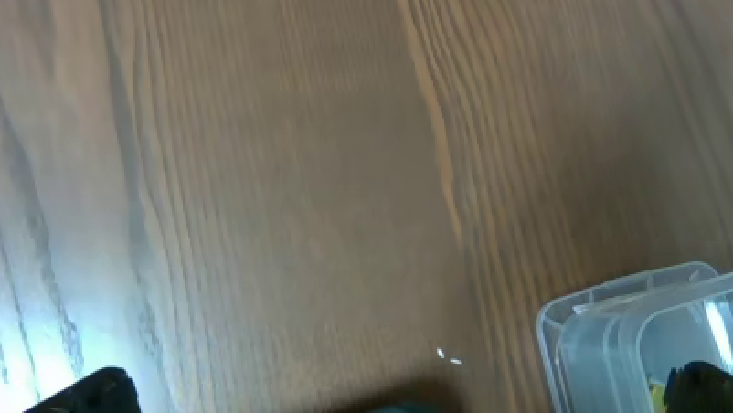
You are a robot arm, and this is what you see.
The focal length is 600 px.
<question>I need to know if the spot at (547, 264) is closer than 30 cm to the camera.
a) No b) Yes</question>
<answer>a</answer>
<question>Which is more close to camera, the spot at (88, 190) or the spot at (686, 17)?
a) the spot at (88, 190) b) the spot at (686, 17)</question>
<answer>a</answer>
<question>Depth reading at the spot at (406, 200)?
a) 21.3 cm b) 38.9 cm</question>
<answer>b</answer>
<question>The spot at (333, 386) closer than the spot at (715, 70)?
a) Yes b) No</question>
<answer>a</answer>
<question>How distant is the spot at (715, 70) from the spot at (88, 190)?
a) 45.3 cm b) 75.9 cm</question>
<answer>a</answer>
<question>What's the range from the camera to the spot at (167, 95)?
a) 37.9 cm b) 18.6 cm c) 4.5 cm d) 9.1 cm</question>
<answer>a</answer>
